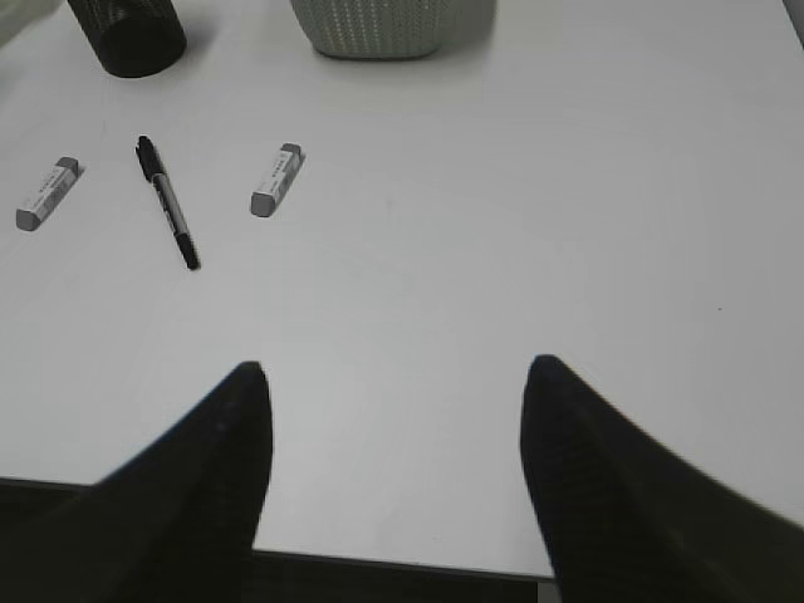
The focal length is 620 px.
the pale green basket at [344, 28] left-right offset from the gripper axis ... 3.4 cm left
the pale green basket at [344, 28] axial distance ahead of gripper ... 43.5 cm
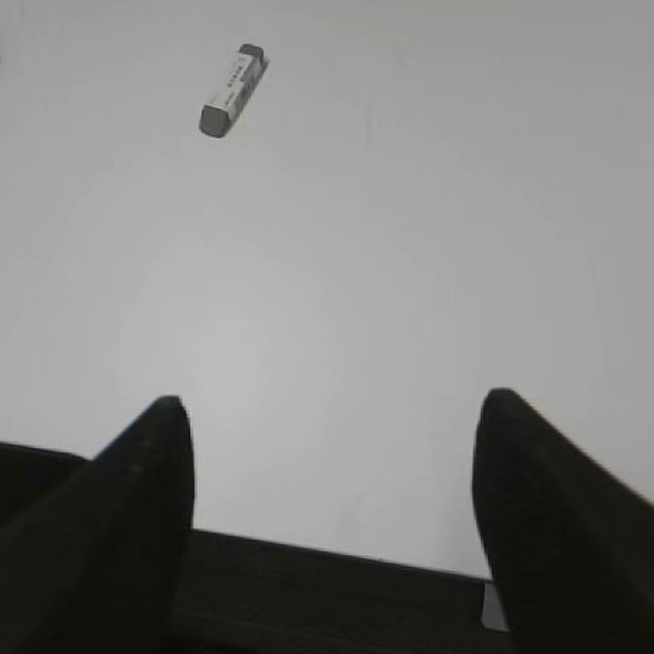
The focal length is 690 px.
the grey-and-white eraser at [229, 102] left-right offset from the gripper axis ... 5.6 cm left
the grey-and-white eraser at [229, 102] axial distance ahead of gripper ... 31.9 cm
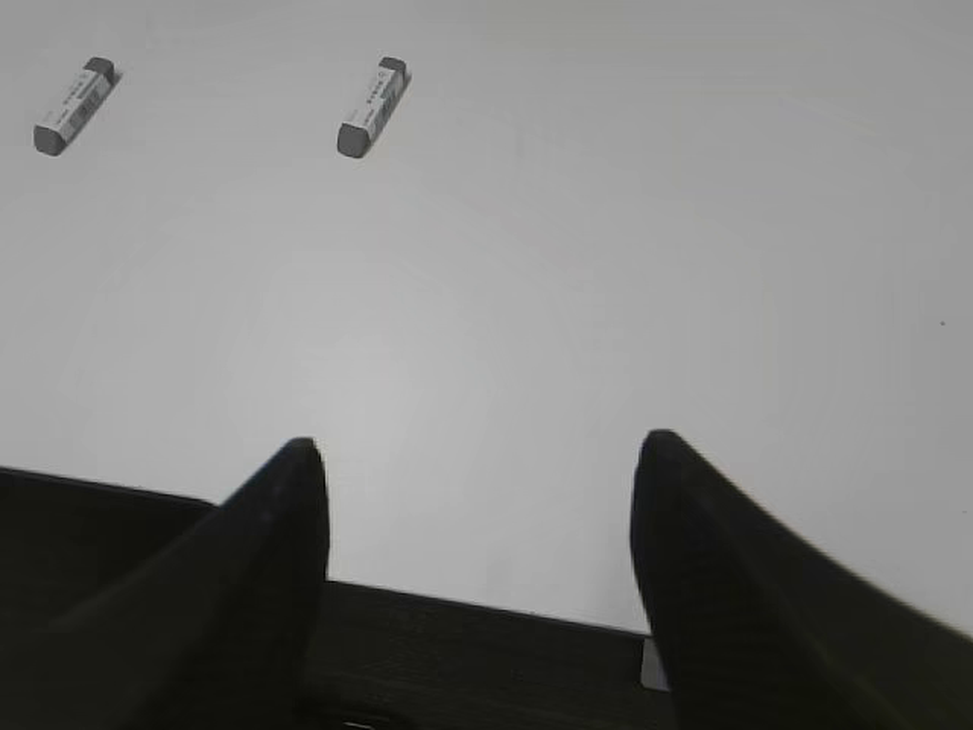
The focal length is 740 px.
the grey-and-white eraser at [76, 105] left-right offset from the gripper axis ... 21.8 cm left
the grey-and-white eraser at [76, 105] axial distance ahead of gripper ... 34.0 cm
